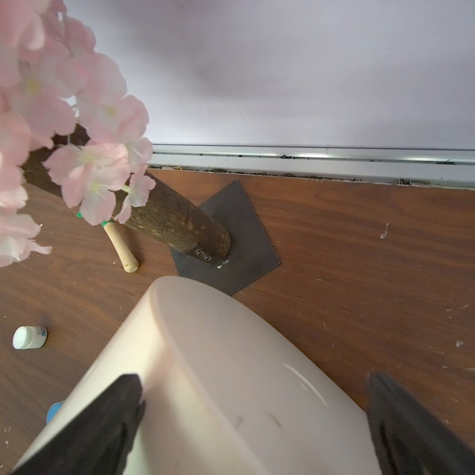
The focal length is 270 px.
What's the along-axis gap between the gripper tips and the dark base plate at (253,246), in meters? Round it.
0.26m more.
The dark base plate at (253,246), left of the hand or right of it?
The dark base plate at (253,246)? right.
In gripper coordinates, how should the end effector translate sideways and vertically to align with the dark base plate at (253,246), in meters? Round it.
The gripper should go 0.01m right and 0.08m down.
